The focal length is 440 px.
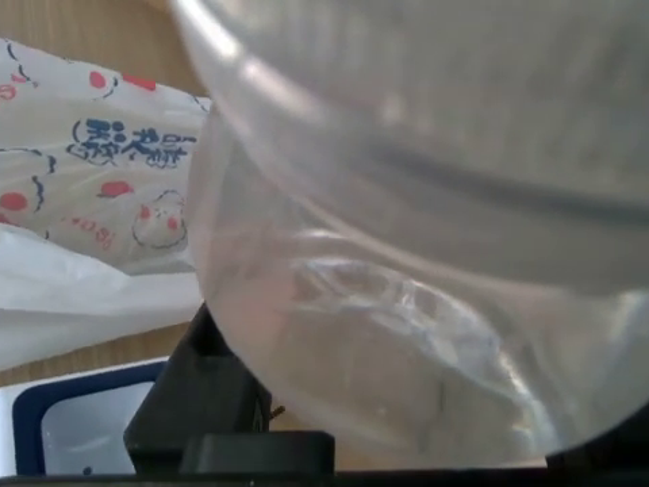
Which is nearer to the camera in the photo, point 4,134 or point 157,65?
point 4,134

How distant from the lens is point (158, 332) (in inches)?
14.51

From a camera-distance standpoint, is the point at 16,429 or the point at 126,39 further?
the point at 126,39

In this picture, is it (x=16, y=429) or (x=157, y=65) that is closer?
(x=16, y=429)

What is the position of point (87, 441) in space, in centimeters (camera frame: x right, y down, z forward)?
(-13.3, 11.2, 25.4)

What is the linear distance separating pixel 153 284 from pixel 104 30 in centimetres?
51.5

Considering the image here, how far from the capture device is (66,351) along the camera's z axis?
0.30 m

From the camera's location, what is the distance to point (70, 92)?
0.32 meters

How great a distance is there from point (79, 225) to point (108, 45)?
1.218ft

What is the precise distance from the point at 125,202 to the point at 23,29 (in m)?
0.30

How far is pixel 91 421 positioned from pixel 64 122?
216mm

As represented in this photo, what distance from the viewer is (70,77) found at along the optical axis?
311 millimetres

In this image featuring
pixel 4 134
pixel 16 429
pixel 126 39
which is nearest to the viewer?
pixel 16 429

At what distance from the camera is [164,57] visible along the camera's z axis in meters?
0.69

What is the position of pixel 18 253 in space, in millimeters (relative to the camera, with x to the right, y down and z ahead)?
(-155, 5, 230)

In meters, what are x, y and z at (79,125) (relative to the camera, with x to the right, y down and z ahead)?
(-0.186, -0.091, 0.344)

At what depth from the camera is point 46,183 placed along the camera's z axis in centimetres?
35.9

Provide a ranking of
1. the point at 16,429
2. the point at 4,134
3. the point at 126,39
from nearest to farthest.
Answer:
the point at 16,429, the point at 4,134, the point at 126,39

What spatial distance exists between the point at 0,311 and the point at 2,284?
0.090ft

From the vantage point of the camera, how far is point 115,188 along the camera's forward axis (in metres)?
0.39

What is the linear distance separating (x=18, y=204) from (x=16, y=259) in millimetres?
154

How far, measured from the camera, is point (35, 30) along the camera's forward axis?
53.5 cm

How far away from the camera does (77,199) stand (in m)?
0.38
